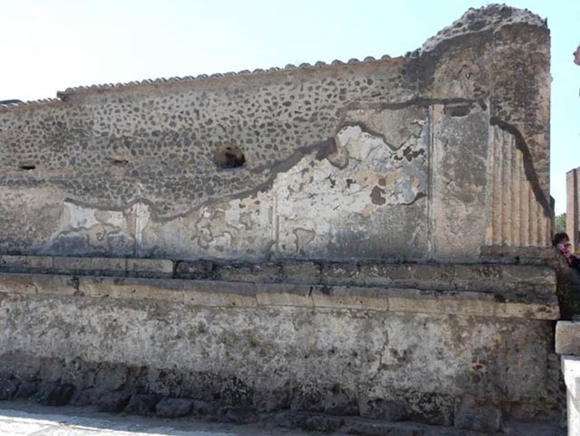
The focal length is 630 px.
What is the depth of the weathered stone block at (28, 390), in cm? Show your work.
Endpoints: (17, 389), (38, 389)
Physical size ≈ 25.6 cm
Size in the image = 38 - 17 = 21 px
Depth = focal length × physical size / size in the image = 630 × 25.6 / 21 = 768.0 cm
